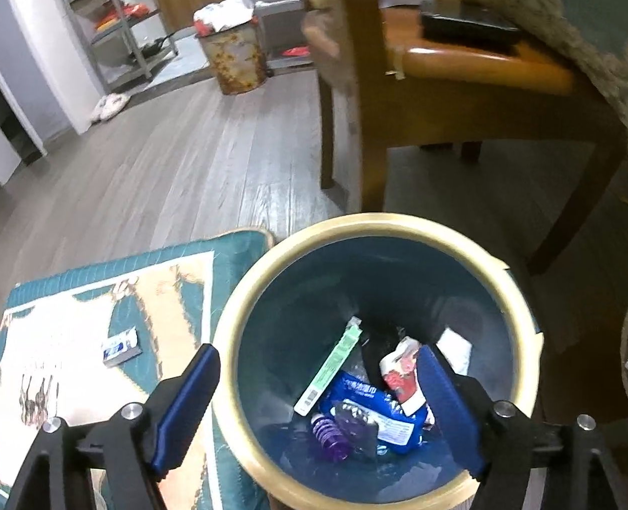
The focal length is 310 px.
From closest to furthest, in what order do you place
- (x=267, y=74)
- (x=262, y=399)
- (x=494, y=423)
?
(x=494, y=423), (x=262, y=399), (x=267, y=74)

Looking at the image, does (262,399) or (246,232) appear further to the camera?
(246,232)

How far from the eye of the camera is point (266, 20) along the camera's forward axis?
3.255 feet

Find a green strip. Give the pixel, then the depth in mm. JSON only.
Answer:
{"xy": [330, 369], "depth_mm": 353}

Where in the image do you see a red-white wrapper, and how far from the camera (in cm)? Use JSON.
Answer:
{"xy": [399, 369], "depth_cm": 34.1}

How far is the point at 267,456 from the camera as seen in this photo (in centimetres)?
18.5

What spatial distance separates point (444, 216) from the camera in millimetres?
602

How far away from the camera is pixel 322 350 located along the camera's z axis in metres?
0.390

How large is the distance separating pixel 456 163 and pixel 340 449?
2.231 ft

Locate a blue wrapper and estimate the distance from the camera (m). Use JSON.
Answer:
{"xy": [372, 406], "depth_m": 0.347}

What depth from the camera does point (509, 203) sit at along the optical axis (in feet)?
1.964

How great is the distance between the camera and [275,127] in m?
0.883

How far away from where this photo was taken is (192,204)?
74.0 cm

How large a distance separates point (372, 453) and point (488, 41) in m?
0.451

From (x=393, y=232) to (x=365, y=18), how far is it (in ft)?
0.611

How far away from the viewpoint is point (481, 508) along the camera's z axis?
38 millimetres

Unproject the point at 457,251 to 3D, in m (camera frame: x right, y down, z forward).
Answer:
(0.127, -0.004, 0.251)

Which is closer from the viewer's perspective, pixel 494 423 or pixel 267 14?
pixel 494 423

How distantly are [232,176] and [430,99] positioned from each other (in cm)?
66.2

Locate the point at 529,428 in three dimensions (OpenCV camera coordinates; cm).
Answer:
(5.8, 4.6, 5.7)
